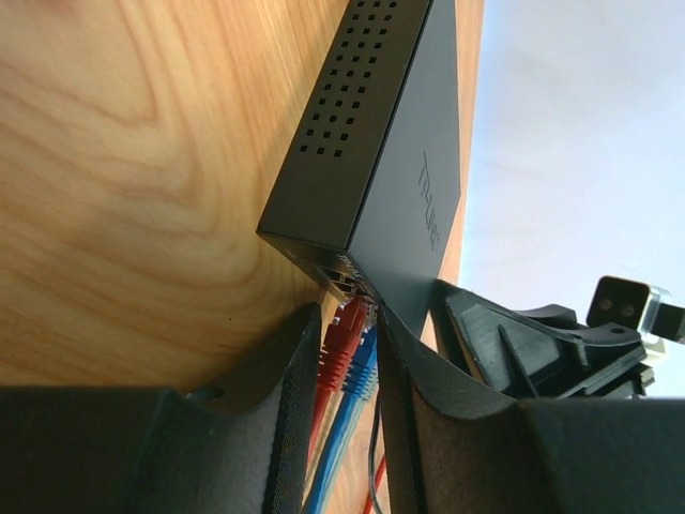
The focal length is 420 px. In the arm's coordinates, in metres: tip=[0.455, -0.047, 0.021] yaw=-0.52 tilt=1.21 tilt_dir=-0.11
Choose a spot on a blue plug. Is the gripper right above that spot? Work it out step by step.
Blue plug: at (363, 371)
Going straight down, the gripper lands at: (346, 317)
Error right in the picture ≈ 0.018 m
Error up in the picture ≈ -0.040 m
Picture right, in the arm's axes = (cos(yaw), sin(yaw)) = (cos(-0.52), sin(-0.52)) = (0.868, -0.497)
Picture up, in the arm's axes = (-sin(yaw), cos(yaw)) = (0.497, 0.868)
Move = error right × picture right + error up × picture up = 0.018 × (0.868, -0.497) + (-0.040) × (0.497, 0.868) = (-0.004, -0.044) m
Target = tip + move = (0.455, -0.047) + (-0.004, -0.044) = (0.451, -0.091) m
Length of the move = √((-0.004)² + (-0.044)²) = 0.044 m
Lined up (within 0.02 m)? 0.044 ≥ 0.02, so no
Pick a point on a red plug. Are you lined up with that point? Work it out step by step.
Red plug: at (339, 345)
Going straight down, the gripper lands at: (346, 317)
Error right in the picture ≈ -0.007 m
Error up in the picture ≈ -0.008 m
Picture right, in the arm's axes = (cos(yaw), sin(yaw)) = (cos(-0.52), sin(-0.52)) = (0.868, -0.497)
Picture up, in the arm's axes = (-sin(yaw), cos(yaw)) = (0.497, 0.868)
Move = error right × picture right + error up × picture up = -0.007 × (0.868, -0.497) + (-0.008) × (0.497, 0.868) = (-0.010, -0.003) m
Target = tip + move = (0.455, -0.047) + (-0.010, -0.003) = (0.445, -0.050) m
Length of the move = √((-0.010)² + (-0.003)²) = 0.010 m
Lined up (within 0.02 m)? 0.010 < 0.02, so yes
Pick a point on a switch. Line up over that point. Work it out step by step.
Switch: at (412, 140)
Going straight down, the gripper lands at: (346, 317)
Error right in the picture ≈ 0.016 m
Error up in the picture ≈ 0.060 m
Picture right, in the arm's axes = (cos(yaw), sin(yaw)) = (cos(-0.52), sin(-0.52)) = (0.868, -0.497)
Picture up, in the arm's axes = (-sin(yaw), cos(yaw)) = (0.497, 0.868)
Move = error right × picture right + error up × picture up = 0.016 × (0.868, -0.497) + 0.060 × (0.497, 0.868) = (0.044, 0.044) m
Target = tip + move = (0.455, -0.047) + (0.044, 0.044) = (0.499, -0.003) m
Length of the move = √(0.044² + 0.044²) = 0.062 m
Already lined up (within 0.02 m)? 0.062 ≥ 0.02, so no
